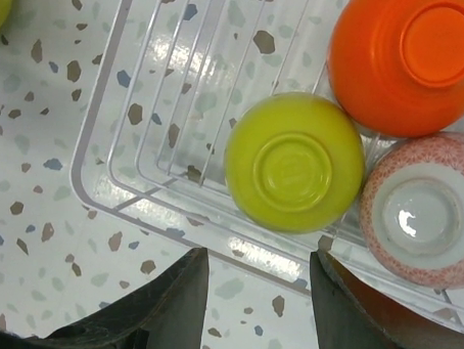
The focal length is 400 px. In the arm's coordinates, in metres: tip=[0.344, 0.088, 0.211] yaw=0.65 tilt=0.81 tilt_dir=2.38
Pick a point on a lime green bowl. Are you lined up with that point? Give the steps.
Lime green bowl: at (294, 151)
Where the gripper would land if it went straight down: (289, 219)
Offset right in the picture: about 0.003 m
Offset up in the picture: about 0.045 m
Picture right, in the arm's axes = (cos(yaw), sin(yaw)) = (cos(0.65), sin(0.65)) = (0.796, 0.605)
Picture up, in the arm's axes = (-sin(yaw), cos(yaw)) = (-0.605, 0.796)
Move = offset right * picture right + offset up * picture up = 0.003 * (0.796, 0.605) + 0.045 * (-0.605, 0.796) = (-0.025, 0.038) m
Goal = tip + move = (0.344, 0.088) + (-0.025, 0.038) = (0.319, 0.126) m
Distance to move = sqrt((-0.025)^2 + 0.038^2) = 0.045 m
Lined up (within 0.02 m)? 0.045 >= 0.02, so no
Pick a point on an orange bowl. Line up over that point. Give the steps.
Orange bowl: at (414, 46)
Where the gripper would land if it went straight down: (289, 219)
Offset right in the picture: about 0.073 m
Offset up in the picture: about 0.105 m
Picture right, in the arm's axes = (cos(yaw), sin(yaw)) = (cos(0.65), sin(0.65)) = (0.796, 0.605)
Picture up, in the arm's axes = (-sin(yaw), cos(yaw)) = (-0.605, 0.796)
Move = offset right * picture right + offset up * picture up = 0.073 * (0.796, 0.605) + 0.105 * (-0.605, 0.796) = (-0.005, 0.128) m
Goal = tip + move = (0.344, 0.088) + (-0.005, 0.128) = (0.339, 0.216) m
Distance to move = sqrt((-0.005)^2 + 0.128^2) = 0.128 m
Lined up before moving (within 0.02 m)? 0.128 >= 0.02, so no
